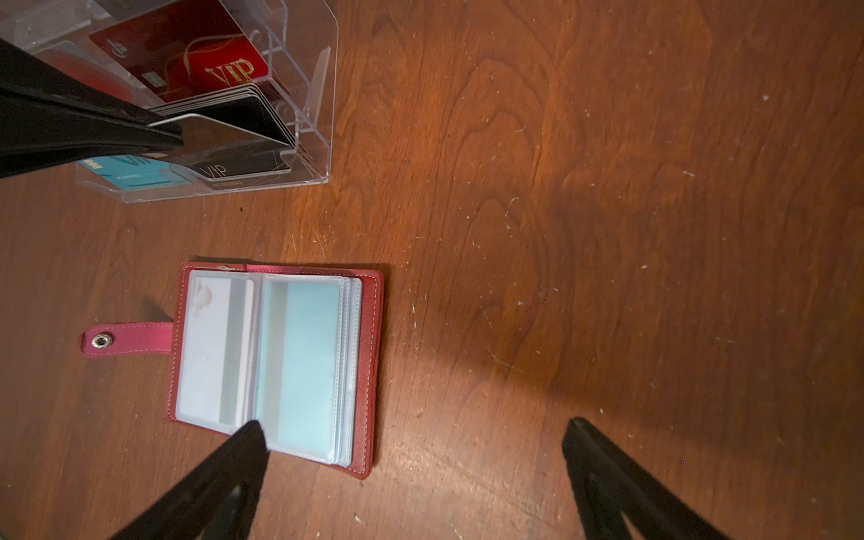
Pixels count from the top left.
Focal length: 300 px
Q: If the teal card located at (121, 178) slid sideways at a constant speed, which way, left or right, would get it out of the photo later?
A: Right.
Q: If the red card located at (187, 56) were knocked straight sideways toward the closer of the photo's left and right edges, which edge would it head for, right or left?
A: Left.
